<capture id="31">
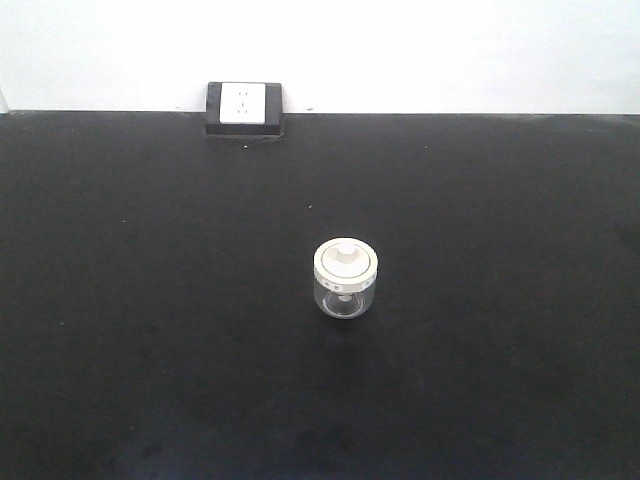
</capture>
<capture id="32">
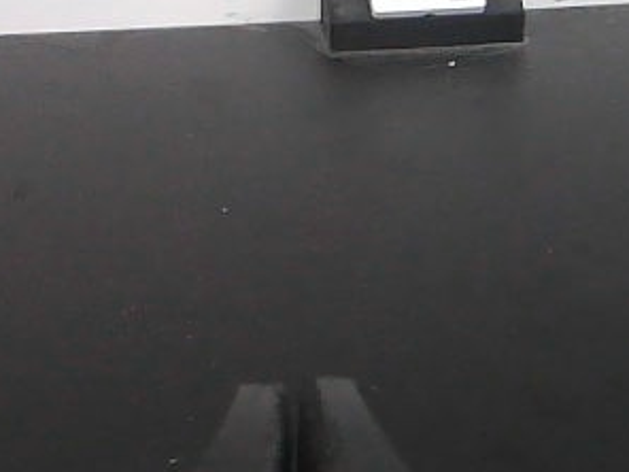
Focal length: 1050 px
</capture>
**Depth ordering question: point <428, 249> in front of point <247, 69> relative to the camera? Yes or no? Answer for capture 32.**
Yes

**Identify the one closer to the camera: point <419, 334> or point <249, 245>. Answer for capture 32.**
Point <419, 334>

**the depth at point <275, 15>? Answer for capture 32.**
87cm

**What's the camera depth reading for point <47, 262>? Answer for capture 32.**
48cm

